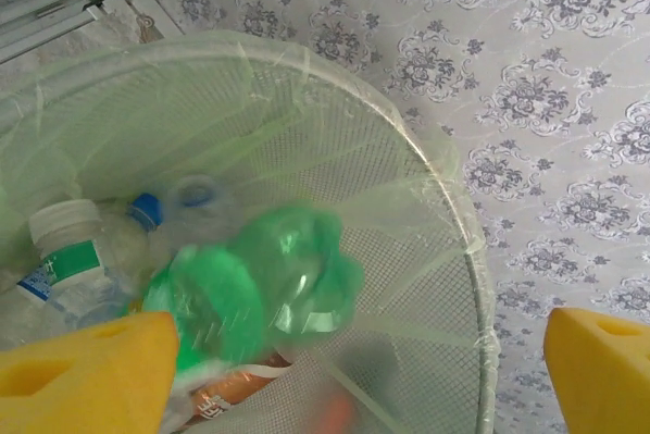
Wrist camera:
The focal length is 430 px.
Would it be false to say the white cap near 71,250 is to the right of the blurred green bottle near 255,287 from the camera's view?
yes
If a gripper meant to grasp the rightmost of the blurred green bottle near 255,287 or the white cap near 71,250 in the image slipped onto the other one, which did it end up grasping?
the white cap
